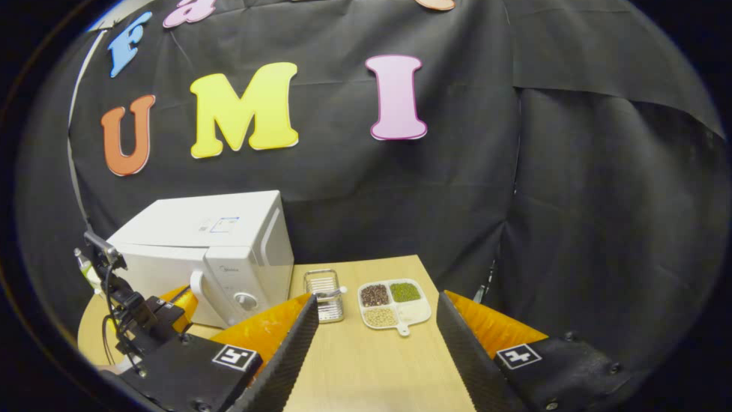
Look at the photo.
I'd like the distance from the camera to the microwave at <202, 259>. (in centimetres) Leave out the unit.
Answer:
32.2
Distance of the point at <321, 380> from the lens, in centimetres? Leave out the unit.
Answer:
32.4
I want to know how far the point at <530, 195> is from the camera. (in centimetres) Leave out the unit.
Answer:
71.3
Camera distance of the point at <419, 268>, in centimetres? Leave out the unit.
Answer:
66.4
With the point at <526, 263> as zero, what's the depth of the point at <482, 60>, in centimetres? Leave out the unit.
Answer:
-10.9
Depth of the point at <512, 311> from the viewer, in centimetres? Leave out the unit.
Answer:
77.3
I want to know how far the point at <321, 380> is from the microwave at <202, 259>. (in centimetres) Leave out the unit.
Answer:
32.6
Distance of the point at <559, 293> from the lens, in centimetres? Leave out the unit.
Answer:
55.5
